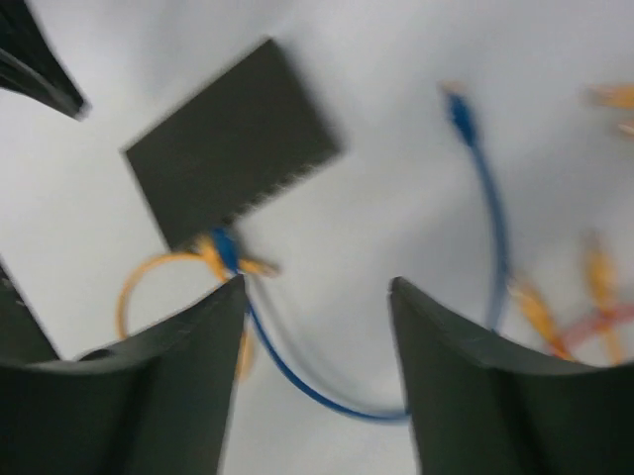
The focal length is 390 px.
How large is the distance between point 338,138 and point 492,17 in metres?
0.13

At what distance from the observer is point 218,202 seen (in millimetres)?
300

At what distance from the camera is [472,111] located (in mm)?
264

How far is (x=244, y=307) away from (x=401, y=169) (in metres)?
0.18

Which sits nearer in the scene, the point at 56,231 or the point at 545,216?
the point at 545,216

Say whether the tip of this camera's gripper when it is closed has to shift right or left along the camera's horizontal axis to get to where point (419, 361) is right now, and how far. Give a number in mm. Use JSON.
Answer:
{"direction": "right", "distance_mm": 27}

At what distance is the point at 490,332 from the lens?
9.1 centimetres

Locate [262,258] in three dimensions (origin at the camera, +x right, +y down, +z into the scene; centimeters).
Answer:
(-4.9, 1.5, 31.8)

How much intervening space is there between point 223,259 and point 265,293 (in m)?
0.04

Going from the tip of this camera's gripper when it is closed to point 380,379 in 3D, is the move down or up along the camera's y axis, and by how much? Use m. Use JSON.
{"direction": "down", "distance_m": 0.088}

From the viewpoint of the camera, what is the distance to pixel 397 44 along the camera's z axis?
10.91 inches

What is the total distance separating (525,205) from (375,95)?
0.13 meters

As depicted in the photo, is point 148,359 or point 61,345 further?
point 61,345

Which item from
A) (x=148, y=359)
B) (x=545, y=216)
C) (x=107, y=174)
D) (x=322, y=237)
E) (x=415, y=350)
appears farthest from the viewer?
(x=107, y=174)

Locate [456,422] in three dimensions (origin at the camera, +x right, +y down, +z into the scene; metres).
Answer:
(0.026, 0.036, 0.076)

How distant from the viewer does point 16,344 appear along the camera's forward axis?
1.338 ft

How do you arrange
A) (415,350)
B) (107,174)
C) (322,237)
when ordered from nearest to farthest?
(415,350) < (322,237) < (107,174)

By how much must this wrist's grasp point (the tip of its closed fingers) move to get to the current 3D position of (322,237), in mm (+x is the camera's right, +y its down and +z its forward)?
(2, -19, 152)

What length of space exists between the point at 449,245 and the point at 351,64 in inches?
5.98

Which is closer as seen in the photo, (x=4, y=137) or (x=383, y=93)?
(x=383, y=93)

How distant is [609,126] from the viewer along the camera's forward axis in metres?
0.24

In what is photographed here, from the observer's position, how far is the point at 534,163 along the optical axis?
25.5 cm

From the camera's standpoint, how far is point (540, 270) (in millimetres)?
256

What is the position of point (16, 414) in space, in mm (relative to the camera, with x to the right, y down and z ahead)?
(-33, 19, 42)

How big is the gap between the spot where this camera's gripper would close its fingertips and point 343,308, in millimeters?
155

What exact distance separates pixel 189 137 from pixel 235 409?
9.09 inches

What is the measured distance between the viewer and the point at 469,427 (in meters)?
0.07
